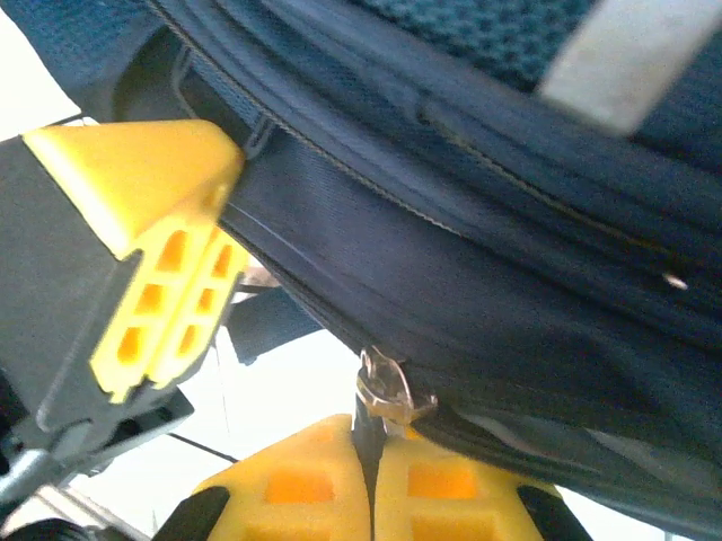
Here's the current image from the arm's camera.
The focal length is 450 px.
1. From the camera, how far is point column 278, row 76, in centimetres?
Depth: 8.7 cm.
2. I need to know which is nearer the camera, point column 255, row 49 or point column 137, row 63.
Pretty sure it's point column 255, row 49.
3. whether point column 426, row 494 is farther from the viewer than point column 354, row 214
no
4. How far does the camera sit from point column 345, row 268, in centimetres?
About 9.5 cm from the camera.
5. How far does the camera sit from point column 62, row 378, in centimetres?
I'd say 8.3 cm.
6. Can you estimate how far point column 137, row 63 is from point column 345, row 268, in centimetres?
Approximately 8.2 cm.
